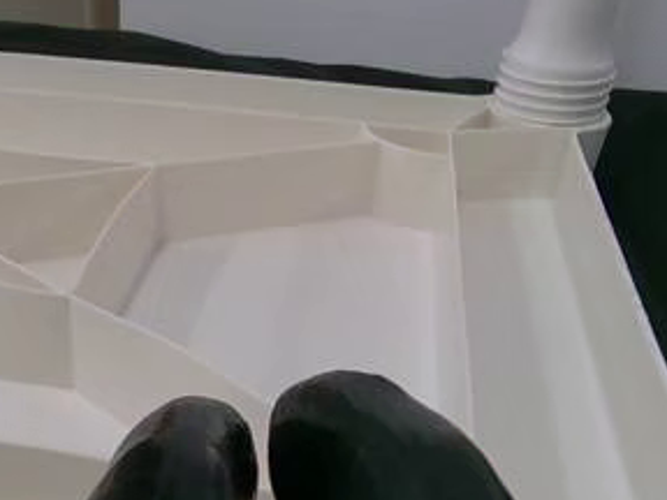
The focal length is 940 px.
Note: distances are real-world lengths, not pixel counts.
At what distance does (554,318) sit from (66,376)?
0.533 feet

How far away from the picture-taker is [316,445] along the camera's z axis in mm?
87

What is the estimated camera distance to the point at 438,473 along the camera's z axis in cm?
7.6

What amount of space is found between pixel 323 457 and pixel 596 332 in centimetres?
22.5

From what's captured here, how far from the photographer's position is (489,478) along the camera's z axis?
0.257 feet

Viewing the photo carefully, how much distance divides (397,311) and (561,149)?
130mm

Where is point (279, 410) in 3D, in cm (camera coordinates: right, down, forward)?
(-0.6, 1.7, 9.6)

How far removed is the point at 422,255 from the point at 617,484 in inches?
5.22

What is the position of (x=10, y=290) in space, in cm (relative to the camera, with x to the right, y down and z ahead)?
(-9.0, 1.1, 25.0)

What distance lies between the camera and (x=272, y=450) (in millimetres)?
95

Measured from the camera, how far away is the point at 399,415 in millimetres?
85

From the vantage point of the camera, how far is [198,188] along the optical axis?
349 millimetres

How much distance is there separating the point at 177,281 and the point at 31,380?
0.284ft

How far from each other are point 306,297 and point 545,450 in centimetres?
10.5

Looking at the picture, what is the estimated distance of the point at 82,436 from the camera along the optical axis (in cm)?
22.8

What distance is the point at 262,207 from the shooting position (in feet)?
1.18

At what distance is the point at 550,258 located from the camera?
36.5cm

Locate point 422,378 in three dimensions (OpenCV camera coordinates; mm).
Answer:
(26, 38, 282)
